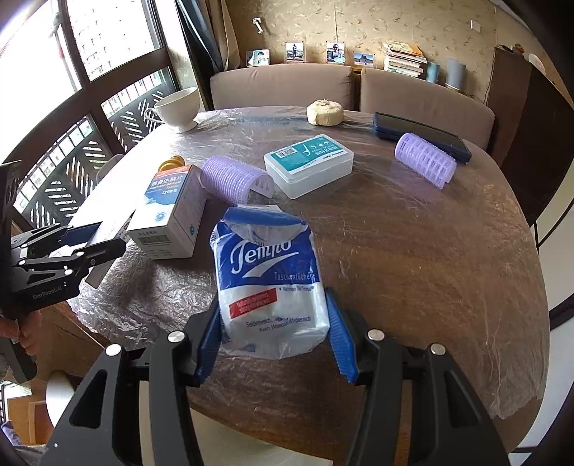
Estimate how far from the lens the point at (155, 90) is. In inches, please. roughly 43.0 inches
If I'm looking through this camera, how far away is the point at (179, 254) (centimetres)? roughly 18.4 centimetres
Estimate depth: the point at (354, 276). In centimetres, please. roughly 16.1 centimetres
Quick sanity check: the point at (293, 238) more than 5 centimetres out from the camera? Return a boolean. true
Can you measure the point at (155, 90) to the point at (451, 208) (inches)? roughly 67.6 inches
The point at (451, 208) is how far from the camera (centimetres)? roughly 18.7 centimetres
